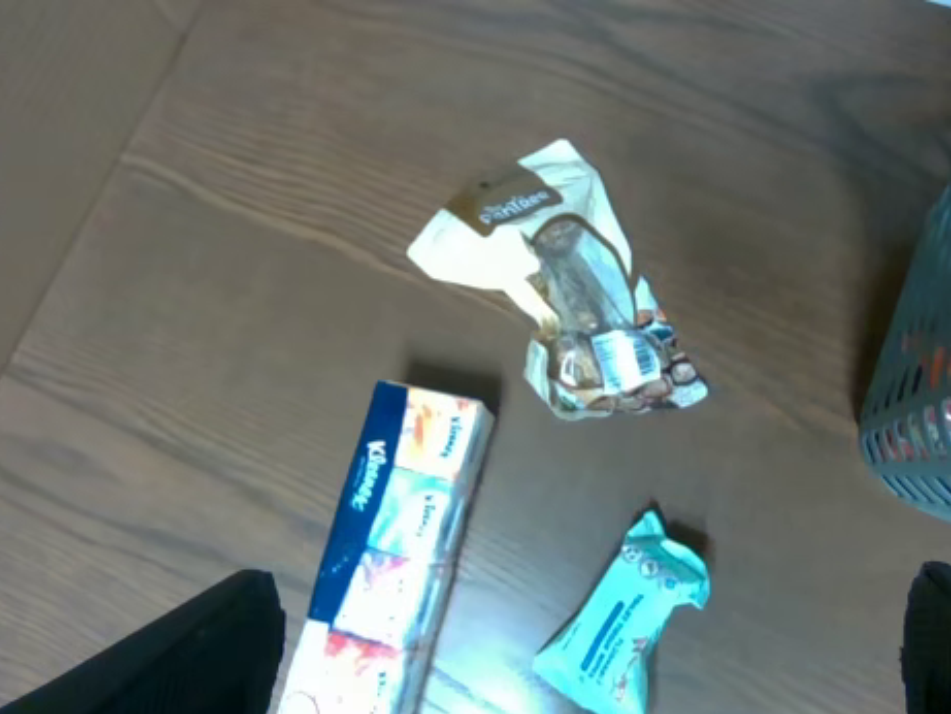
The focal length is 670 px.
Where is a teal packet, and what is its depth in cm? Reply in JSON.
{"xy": [591, 661], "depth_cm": 41.3}
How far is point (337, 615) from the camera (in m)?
0.412
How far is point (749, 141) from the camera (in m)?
0.511
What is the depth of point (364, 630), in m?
0.408
